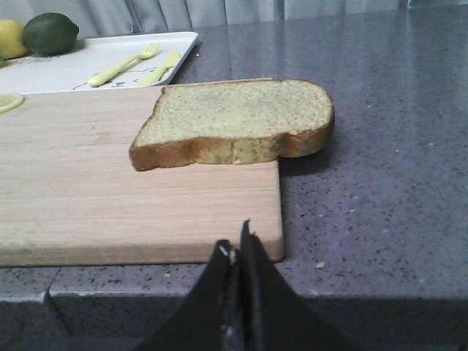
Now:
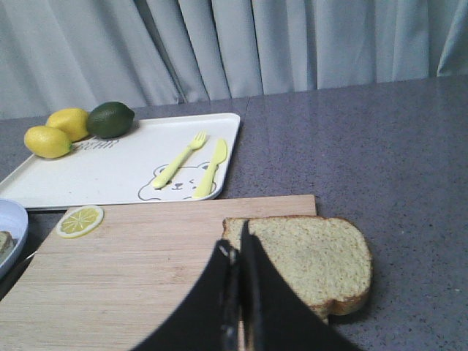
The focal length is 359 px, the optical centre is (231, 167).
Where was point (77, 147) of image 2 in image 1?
[10, 62]
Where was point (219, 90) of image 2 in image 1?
[179, 17]
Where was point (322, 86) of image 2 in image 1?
[290, 17]
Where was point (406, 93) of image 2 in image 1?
[375, 20]
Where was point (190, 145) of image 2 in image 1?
[139, 55]
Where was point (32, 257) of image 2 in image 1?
out of view
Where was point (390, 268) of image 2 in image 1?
[354, 132]
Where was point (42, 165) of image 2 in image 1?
out of view
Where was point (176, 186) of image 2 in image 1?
[117, 84]
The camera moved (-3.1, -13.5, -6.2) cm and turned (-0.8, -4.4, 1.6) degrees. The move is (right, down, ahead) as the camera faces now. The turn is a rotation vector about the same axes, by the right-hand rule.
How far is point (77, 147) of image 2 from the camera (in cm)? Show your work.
Same point in image 1: (10, 62)
Lens distortion: small
Without the rotation = (10, 62) rotated by (0.8, 4.4, -1.6) degrees = (43, 67)
Parallax in y = 67 − 147 = -80 px
Pixels from centre = 67 − 167 = -100 px
Depth = (focal length × move down − pixels from centre × move ahead) / parallax = (359 × (-13.5) − (-100) × (-6.2)) / (-80) = (-4846.5 − 620) / (-80) = -5466.5 / (-80) = 68.3 cm
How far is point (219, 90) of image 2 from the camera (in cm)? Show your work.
Same point in image 1: (179, 17)
Lens distortion: small
Without the rotation = (179, 17) rotated by (0.8, 4.4, -1.6) degrees = (202, 14)
Parallax in y = 14 − 90 = -76 px
Pixels from centre = 14 − 167 = -153 px
Depth = (focal length × move down − pixels from centre × move ahead) / parallax = (359 × (-13.5) − (-153) × (-6.2)) / (-76) = (-4846.5 − 948.6) / (-76) = -5795.1 / (-76) = 76.3 cm
